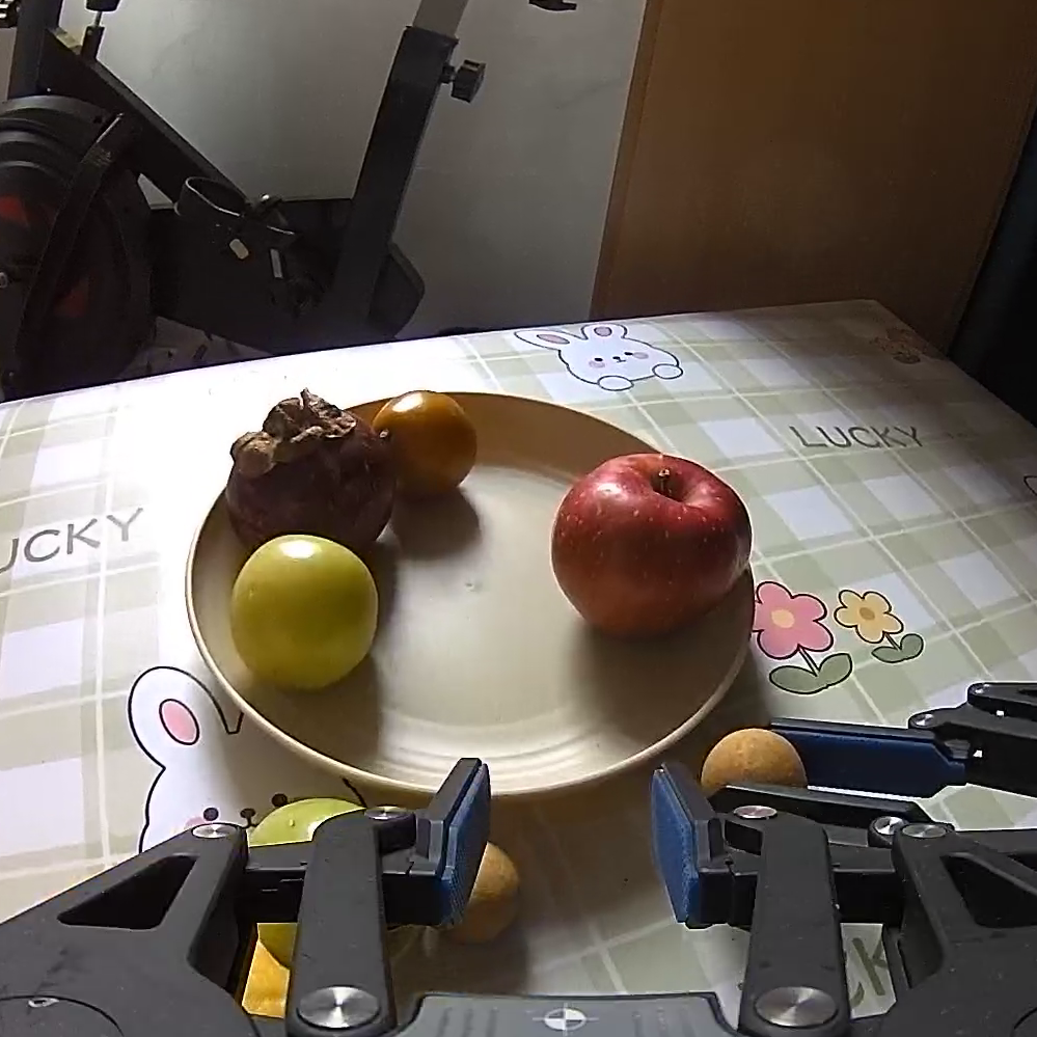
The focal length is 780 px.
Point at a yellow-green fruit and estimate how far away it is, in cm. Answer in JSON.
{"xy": [303, 611], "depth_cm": 21.5}
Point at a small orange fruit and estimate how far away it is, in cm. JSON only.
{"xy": [428, 440], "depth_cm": 28.7}
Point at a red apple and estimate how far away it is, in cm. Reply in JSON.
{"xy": [651, 544], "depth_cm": 23.1}
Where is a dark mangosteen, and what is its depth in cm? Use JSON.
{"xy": [308, 487], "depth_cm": 24.0}
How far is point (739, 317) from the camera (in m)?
0.511
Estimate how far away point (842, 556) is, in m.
0.329
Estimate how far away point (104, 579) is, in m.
0.262
